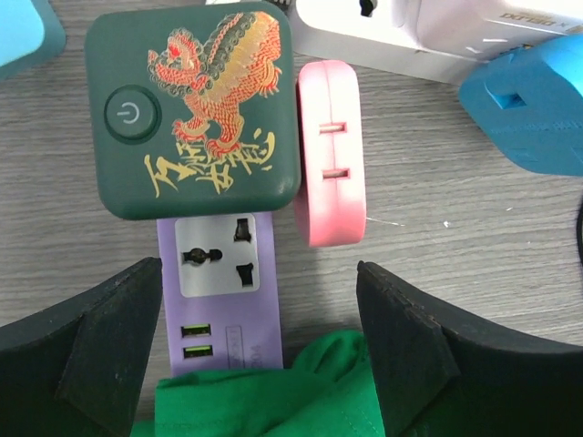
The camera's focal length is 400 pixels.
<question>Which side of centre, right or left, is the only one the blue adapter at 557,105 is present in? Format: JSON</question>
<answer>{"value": "right"}</answer>
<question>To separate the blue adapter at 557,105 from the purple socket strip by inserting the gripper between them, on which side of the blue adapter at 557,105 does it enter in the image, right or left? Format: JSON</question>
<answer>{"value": "left"}</answer>
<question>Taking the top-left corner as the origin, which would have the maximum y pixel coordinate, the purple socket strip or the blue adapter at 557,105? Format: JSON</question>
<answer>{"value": "the purple socket strip"}</answer>
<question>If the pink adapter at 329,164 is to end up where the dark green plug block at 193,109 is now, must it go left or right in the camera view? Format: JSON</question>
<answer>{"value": "left"}</answer>
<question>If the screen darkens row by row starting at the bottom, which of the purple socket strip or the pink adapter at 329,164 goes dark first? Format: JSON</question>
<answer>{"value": "the purple socket strip"}</answer>
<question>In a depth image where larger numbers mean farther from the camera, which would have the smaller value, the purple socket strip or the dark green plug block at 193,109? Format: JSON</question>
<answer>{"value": "the dark green plug block"}</answer>
